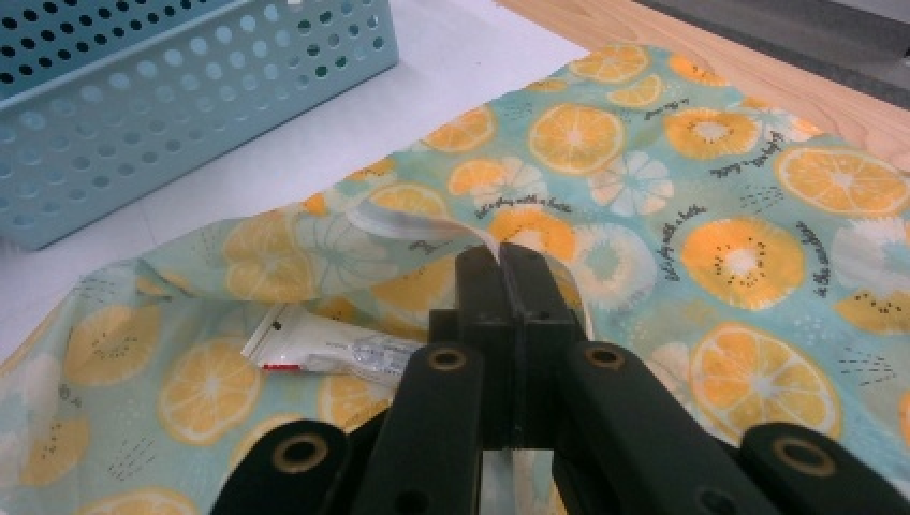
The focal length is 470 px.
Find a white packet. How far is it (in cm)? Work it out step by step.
Location: (299, 340)
Edges: (327, 372), (334, 321)
Apparent span = √((334 - 327)² + (372 - 321)²) = 51 px
Actual span ≈ 2.3 cm
Distance = focal length · actual span / apparent span = 470 · 2.3 / 51 = 21.2 cm
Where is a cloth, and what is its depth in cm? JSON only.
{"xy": [715, 222], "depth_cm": 22.2}
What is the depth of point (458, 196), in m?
0.254
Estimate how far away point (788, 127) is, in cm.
23.9
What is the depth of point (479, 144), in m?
0.270
